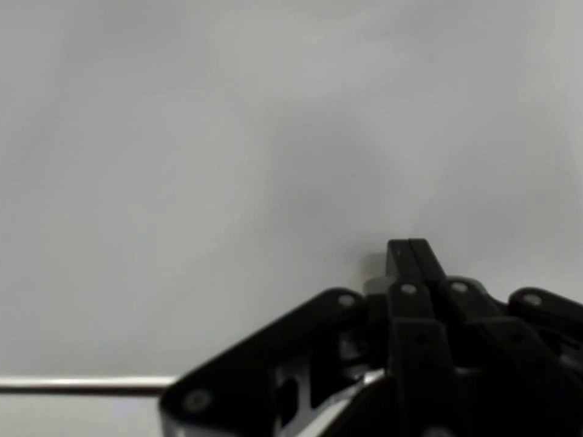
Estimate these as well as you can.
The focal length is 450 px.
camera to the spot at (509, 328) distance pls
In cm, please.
Looks like 9.7 cm.

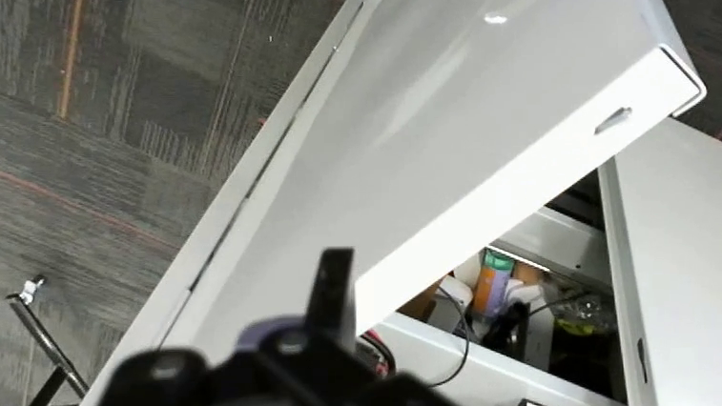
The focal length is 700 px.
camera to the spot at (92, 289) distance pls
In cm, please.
Looks like 195.6 cm.

